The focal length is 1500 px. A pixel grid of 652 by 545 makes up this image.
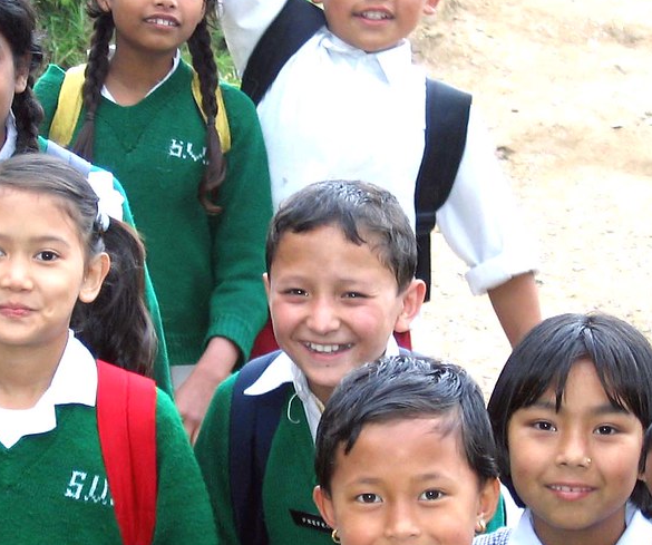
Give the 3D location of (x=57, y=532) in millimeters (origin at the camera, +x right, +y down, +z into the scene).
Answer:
(-434, 419, 2388)

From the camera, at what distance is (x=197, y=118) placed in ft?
11.1

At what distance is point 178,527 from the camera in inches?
96.2

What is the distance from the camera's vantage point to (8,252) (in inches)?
97.1

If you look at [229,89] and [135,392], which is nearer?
[135,392]

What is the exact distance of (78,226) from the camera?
8.31ft

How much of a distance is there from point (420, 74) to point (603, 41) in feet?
18.5

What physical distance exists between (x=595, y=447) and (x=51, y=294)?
0.94 m

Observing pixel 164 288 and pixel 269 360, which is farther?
pixel 164 288

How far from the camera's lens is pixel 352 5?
10.9 feet

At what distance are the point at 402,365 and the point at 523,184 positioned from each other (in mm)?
5671

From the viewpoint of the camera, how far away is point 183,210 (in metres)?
3.35

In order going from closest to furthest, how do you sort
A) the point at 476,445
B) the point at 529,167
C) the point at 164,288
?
the point at 476,445
the point at 164,288
the point at 529,167

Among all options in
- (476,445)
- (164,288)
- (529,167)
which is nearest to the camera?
(476,445)

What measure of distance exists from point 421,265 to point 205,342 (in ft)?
1.70

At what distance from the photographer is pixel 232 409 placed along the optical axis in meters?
2.64

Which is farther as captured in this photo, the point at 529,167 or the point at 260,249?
the point at 529,167

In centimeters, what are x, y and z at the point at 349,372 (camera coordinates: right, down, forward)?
(4, 15, 225)

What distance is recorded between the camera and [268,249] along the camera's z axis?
107 inches

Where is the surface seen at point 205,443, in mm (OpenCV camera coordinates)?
(-215, 305, 2662)

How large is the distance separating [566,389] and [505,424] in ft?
0.42

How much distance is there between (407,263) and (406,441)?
67 centimetres

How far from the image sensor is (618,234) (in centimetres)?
742
